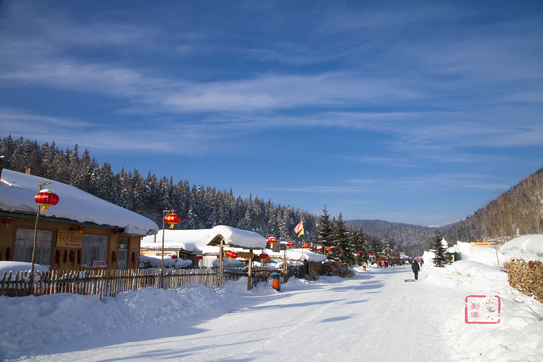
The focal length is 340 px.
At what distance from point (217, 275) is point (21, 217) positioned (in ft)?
27.7

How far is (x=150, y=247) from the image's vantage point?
105ft

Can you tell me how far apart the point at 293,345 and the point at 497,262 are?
4425 centimetres

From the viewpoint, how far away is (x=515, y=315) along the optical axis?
7.74m

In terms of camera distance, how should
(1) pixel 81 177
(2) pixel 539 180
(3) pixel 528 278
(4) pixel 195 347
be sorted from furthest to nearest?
(1) pixel 81 177, (2) pixel 539 180, (3) pixel 528 278, (4) pixel 195 347

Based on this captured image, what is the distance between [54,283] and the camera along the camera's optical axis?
9.26m

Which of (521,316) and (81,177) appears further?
(81,177)

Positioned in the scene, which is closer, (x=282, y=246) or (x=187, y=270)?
(x=187, y=270)

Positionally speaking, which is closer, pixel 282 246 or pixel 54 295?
pixel 54 295

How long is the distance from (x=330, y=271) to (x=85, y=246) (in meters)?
25.4

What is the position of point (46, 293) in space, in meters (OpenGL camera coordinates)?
(-6.03, -3.03, -9.09)

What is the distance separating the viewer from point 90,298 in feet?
30.7

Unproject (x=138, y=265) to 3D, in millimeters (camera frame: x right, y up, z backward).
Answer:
(-8022, -5096, -20438)

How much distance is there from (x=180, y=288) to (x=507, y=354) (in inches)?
436

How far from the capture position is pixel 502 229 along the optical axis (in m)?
36.9

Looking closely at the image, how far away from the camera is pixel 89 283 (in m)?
10.2

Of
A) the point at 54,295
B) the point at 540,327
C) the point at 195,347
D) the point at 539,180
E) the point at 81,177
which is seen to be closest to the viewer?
the point at 540,327

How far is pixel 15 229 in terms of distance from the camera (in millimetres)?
13281

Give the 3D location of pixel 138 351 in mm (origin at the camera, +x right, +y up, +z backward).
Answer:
(-2740, -3495, -6965)

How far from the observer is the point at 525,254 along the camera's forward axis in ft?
63.9

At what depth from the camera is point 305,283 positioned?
25516 mm

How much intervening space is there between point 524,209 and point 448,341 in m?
37.4

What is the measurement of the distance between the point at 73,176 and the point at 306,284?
71.0 metres
